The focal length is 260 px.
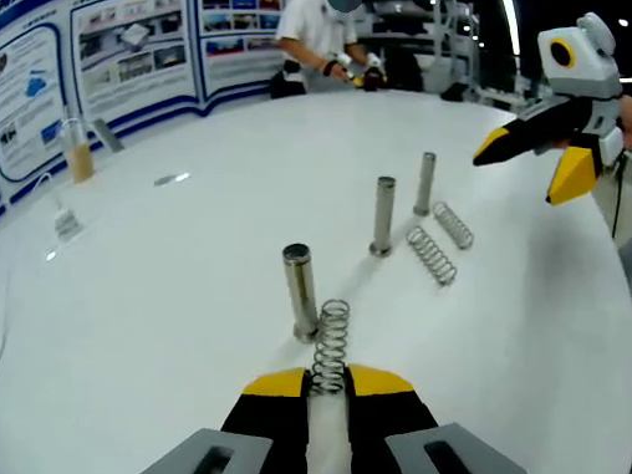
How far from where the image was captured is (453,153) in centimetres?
38.1

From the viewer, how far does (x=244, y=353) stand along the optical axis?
13.1 cm

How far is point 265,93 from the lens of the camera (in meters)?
2.28

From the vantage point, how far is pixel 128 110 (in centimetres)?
141.3

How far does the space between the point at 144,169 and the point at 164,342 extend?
17.05 inches

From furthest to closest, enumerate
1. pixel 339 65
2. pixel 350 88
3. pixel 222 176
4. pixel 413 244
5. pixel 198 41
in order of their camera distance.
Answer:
pixel 198 41 > pixel 350 88 > pixel 339 65 > pixel 222 176 > pixel 413 244

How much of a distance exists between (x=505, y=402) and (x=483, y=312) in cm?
6.2

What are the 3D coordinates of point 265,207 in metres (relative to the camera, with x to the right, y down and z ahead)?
(-0.050, -0.030, 0.259)

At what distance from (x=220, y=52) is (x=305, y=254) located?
7.890ft

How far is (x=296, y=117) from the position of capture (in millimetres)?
655

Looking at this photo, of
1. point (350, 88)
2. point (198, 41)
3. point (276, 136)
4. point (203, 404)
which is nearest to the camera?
point (203, 404)

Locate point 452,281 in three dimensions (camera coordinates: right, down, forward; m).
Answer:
(0.093, 0.030, 0.163)

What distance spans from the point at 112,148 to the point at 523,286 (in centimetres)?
112.4

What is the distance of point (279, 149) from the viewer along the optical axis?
16.36 inches

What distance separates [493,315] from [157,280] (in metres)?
0.24

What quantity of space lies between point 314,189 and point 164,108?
6.648ft

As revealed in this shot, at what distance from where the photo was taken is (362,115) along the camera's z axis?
65.1 centimetres

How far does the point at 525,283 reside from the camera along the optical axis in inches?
5.94

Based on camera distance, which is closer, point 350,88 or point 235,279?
point 235,279

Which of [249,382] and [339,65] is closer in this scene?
[249,382]

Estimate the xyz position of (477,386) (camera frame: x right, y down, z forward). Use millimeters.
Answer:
(82, 76, 101)

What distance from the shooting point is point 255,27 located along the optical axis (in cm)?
182.3

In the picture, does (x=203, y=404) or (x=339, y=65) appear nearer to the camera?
(x=203, y=404)
